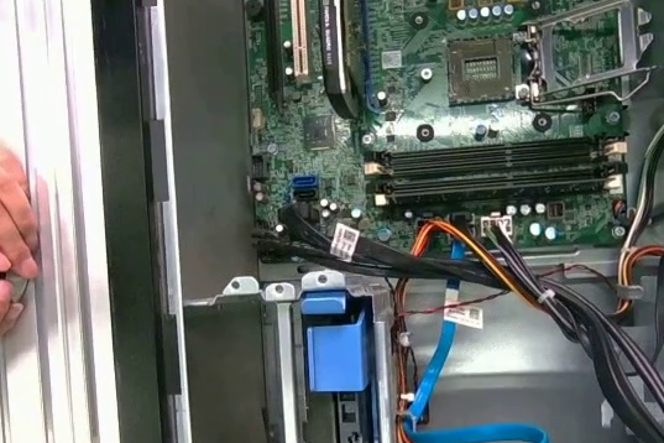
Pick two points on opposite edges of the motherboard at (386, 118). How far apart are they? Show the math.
Real size ~ 24.6 cm
Edge pixels: (251, 118), (626, 118)
Size in pixels = 626 - 251 = 375 px
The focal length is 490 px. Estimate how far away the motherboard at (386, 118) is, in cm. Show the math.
Depth = focal length * real size / size in pixels = 490 * 24.6 / 375 = 32.1 cm
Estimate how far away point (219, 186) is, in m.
0.28
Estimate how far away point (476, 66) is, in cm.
32.0
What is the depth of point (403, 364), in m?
0.28
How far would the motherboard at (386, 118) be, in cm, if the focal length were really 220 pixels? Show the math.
Depth = focal length * real size / size in pixels = 220 * 24.6 / 375 = 14.4 cm
